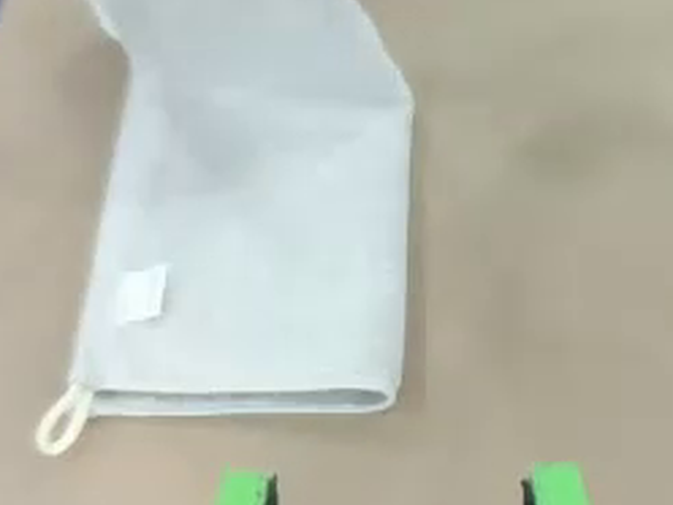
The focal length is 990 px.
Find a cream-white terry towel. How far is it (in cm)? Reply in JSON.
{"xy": [245, 291], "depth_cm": 50.7}
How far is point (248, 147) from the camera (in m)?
0.560
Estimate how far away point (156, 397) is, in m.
0.475
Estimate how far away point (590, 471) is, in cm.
44.9
